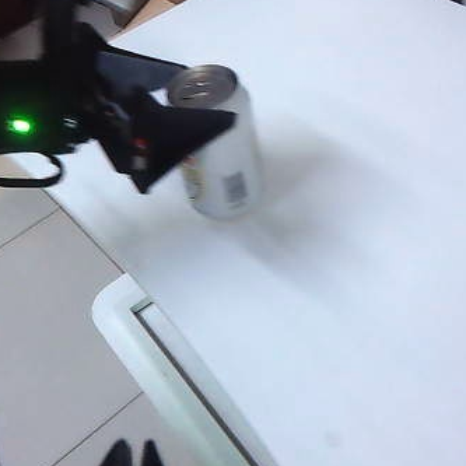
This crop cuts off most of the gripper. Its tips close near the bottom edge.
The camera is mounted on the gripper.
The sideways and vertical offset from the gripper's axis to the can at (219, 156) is 2.2 cm to the right and 13.3 cm down.
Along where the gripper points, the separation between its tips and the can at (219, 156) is 35.2 cm.
